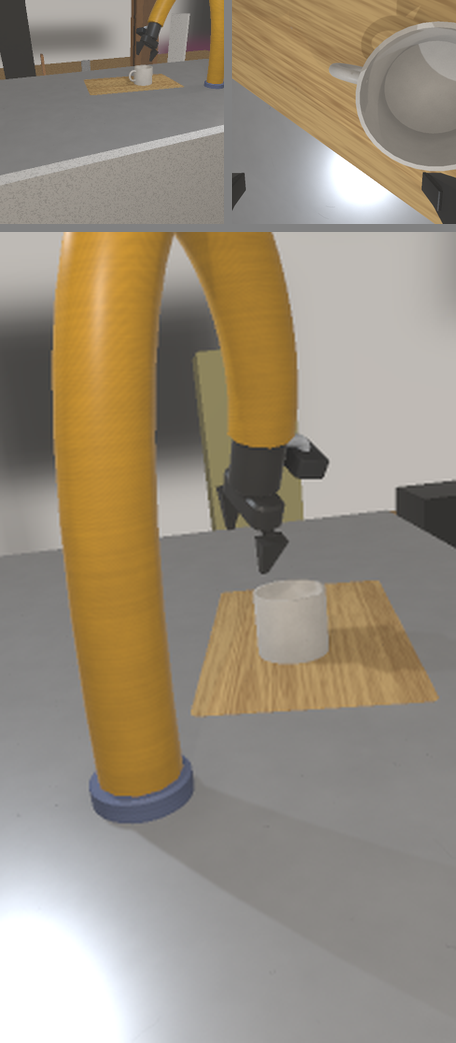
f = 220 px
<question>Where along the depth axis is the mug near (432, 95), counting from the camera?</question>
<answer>Its depth is about 8.2 inches.</answer>
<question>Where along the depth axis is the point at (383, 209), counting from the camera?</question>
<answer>Its depth is about 9.9 inches.</answer>
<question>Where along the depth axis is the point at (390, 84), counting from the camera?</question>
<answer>Its depth is about 8.7 inches.</answer>
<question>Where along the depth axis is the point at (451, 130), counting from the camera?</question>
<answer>Its depth is about 8.1 inches.</answer>
